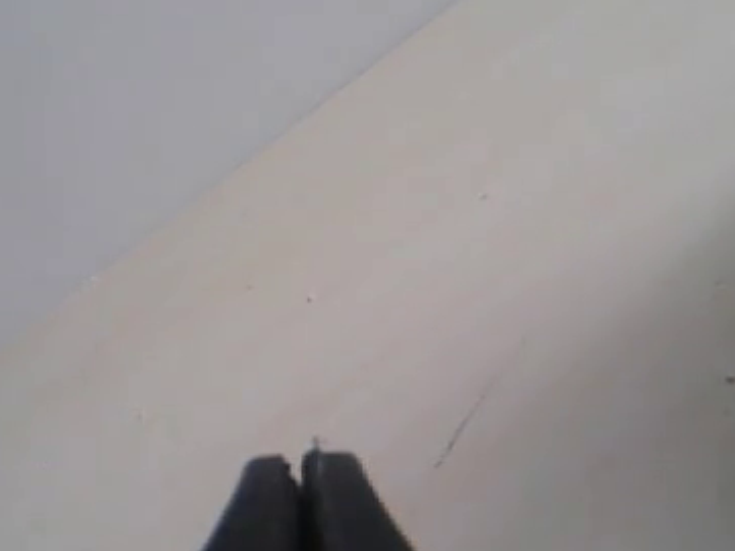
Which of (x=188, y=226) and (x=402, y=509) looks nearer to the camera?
(x=402, y=509)

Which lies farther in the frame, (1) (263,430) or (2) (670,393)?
(1) (263,430)

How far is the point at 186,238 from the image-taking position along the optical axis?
65.5 cm

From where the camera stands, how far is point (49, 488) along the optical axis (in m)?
0.532

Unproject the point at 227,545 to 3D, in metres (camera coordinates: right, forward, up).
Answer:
(-0.013, 0.093, -0.025)

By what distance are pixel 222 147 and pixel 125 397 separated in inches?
7.95

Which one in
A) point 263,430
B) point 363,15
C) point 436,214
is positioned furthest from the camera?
point 363,15

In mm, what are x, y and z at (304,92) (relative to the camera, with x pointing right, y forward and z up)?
(-43, 676, 124)

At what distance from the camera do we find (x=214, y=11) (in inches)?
24.75

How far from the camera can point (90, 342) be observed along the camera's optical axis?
0.630m

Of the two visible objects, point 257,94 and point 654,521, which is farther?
point 257,94

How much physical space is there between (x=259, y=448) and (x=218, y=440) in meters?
0.031

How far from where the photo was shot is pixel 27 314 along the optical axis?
2.295 feet

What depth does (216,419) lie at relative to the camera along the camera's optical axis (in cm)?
48.7

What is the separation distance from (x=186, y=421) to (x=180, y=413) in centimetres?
1.1

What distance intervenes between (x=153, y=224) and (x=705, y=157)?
15.55 inches

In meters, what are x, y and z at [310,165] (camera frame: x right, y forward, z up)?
(-0.036, 0.626, 0.069)

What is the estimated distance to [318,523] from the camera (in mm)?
99

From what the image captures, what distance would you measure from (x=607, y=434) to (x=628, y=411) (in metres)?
0.011

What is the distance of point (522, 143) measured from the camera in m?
0.505

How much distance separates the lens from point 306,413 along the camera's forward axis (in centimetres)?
45.0

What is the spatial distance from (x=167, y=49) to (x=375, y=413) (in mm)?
320

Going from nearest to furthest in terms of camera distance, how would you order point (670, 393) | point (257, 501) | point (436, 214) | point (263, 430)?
point (257, 501), point (670, 393), point (263, 430), point (436, 214)
